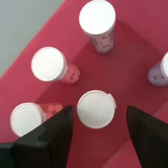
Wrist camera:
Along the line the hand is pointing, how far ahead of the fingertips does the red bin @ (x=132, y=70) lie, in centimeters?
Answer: 6.3 centimeters
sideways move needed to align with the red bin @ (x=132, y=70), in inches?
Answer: 1.5 inches to the right
